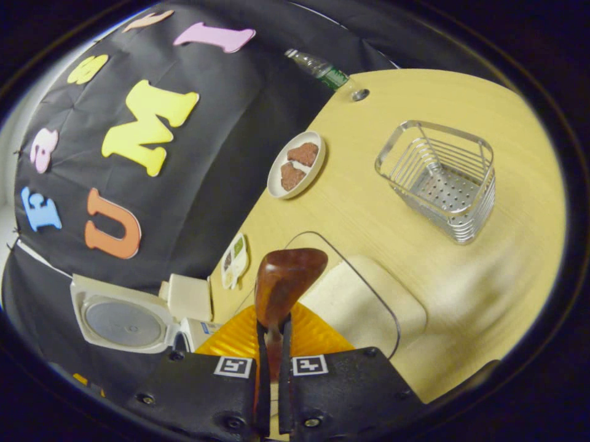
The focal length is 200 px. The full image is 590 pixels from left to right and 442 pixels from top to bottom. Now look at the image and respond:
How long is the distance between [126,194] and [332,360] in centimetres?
79.9

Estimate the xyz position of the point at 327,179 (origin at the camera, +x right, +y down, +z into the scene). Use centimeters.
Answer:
(6.9, -9.6, 39.7)

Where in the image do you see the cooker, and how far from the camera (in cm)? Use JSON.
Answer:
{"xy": [134, 319], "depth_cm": 23.4}

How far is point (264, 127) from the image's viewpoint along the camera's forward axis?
22.39 inches

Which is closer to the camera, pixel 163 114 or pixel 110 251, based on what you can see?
pixel 163 114

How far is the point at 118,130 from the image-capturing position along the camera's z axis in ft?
1.35

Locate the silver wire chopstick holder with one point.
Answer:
[442, 181]

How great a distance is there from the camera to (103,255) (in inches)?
21.77

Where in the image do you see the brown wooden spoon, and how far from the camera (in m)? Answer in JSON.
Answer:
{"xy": [284, 283], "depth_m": 0.080}

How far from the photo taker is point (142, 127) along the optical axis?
447 mm

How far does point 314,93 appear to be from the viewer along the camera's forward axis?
1.795 ft

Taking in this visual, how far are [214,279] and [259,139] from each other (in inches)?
22.96

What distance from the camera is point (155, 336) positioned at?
26.7cm

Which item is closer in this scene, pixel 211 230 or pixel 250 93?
pixel 250 93

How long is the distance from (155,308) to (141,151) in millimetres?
580

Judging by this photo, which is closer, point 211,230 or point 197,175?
point 197,175

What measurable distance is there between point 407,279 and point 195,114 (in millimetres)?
701

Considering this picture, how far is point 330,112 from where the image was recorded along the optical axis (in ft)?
1.61

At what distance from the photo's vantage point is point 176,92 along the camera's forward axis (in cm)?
42.3

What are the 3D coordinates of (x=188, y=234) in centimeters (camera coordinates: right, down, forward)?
(-39.8, 5.6, 66.7)
